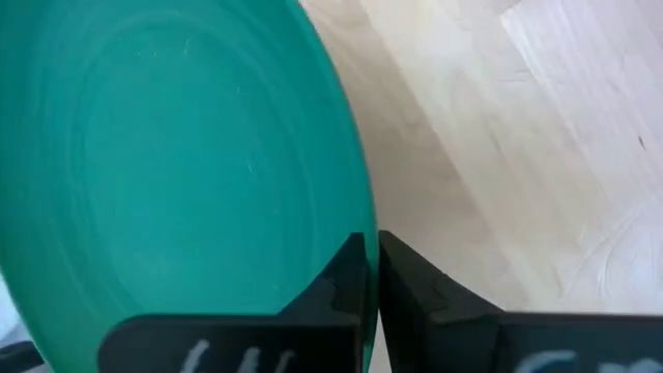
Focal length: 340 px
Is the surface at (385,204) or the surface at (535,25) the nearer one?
the surface at (535,25)
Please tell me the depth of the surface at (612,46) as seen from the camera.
12.8 cm
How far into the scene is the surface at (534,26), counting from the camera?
13.9 cm
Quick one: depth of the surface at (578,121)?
13.6 cm
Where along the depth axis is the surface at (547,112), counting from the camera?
14.1 cm
